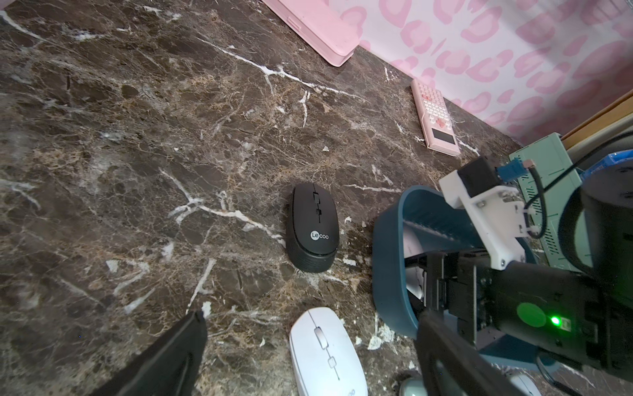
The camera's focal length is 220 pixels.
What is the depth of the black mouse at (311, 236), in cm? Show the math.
True size ≈ 9.5 cm
Edges: (311, 272), (313, 183)
Size in pixels = sqrt((313 - 311)^2 + (272 - 183)^2) = 89 px
Distance from the camera = focal length * true size / size in pixels = 220 * 9.5 / 89 = 23.5 cm
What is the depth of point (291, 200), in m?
0.252
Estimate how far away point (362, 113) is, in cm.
38.5
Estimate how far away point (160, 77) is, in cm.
26.3
